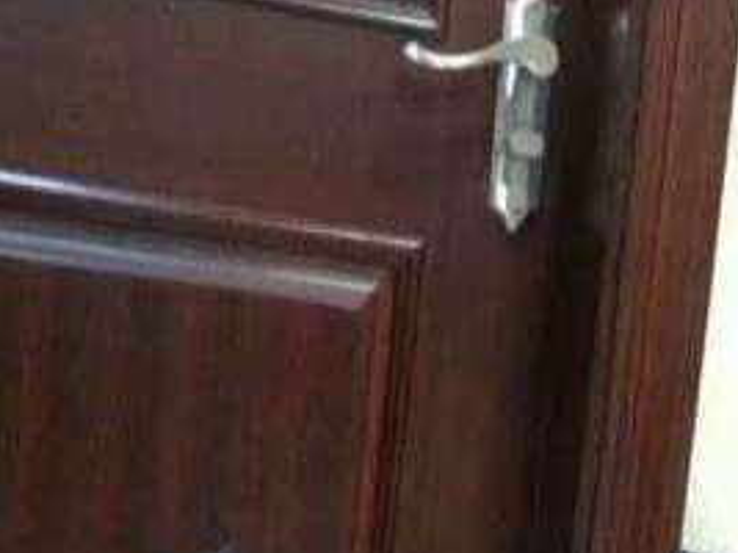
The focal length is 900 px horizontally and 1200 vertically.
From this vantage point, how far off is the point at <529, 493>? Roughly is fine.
Roughly 728mm.

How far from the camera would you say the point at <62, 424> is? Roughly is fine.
The point at <62, 424> sits about 709mm away.

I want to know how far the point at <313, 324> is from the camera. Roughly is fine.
Looks like 720mm.

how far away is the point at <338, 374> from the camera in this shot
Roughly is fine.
Somewhere near 724mm.

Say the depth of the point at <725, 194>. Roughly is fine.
Maybe 640mm.

